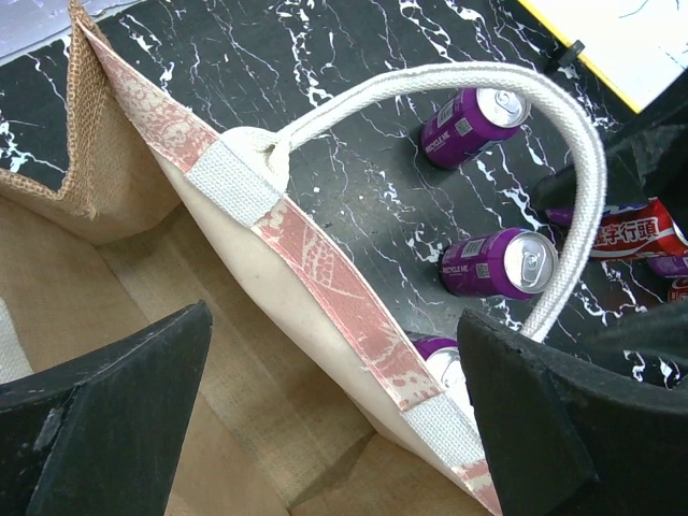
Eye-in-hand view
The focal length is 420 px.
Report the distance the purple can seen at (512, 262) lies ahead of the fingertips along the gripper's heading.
I'd say 14.9 cm.

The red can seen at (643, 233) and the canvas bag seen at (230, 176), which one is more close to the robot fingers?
The answer is the canvas bag.

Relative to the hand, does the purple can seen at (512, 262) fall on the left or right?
Confirmed: right.

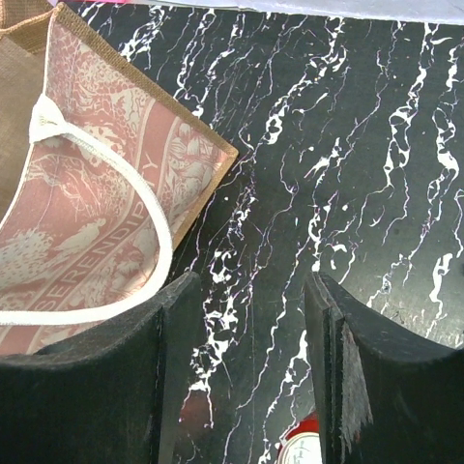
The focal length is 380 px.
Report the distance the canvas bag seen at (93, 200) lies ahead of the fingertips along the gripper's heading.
I'd say 15.2 cm.

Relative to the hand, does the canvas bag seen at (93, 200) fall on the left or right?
Confirmed: left.

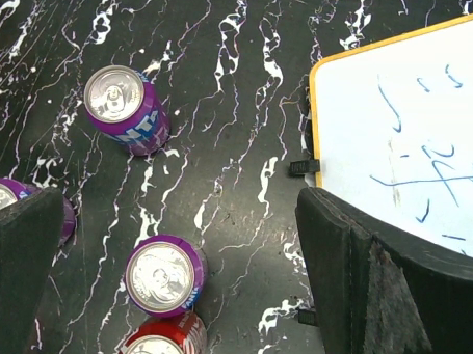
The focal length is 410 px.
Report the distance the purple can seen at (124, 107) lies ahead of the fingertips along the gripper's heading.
I'd say 17.4 cm.

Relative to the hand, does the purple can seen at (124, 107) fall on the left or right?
Confirmed: left.

